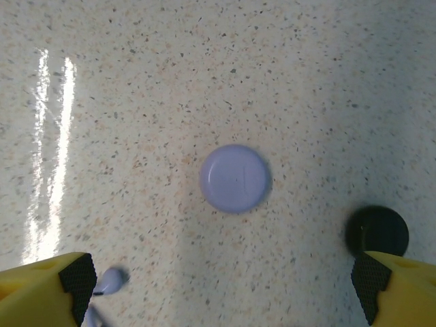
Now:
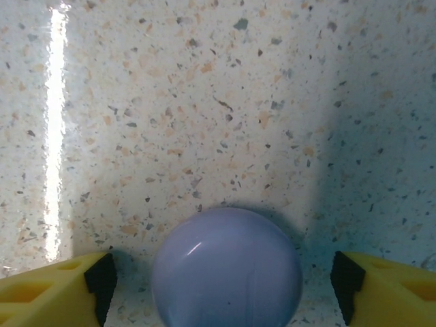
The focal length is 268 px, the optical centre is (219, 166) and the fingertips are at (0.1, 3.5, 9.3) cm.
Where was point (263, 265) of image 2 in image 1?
[249, 163]
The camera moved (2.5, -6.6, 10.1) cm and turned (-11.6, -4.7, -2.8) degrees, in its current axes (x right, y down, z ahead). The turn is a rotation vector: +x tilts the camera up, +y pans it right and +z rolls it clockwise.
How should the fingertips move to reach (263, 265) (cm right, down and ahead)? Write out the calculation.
Match in image 1: (249, 163)
Lens distortion: small
Corrected for the turn = (249, 163) rotated by (11.6, 4.7, 2.8) degrees = (274, 110)
Shift in y = 110 - 265 = -155 px
Pixels from centre = 110 - 166 = -56 px
Depth = (focal length * move down - pixels from centre * move ahead) / shift = (268 * (-6.6) - (-56) * 10.1) / (-155) = (-1768.8 - (-565.6)) / (-155) = -1203.2 / (-155) = 7.8 cm
Right of the camera = (x - centre x) * depth / focal length = (263 - 219) * 7.8 / 268 = 1.3 cm
Down from the camera = (y - centre y) * depth / focal length = (265 - 166) * 7.8 / 268 = 2.9 cm
Offset = (right, down, depth) - fingertips = (1.3, 2.9, 7.8) - (0.1, 3.5, 9.3) = (1.2, -0.6, -1.5) cm
Between the fingers? maybe
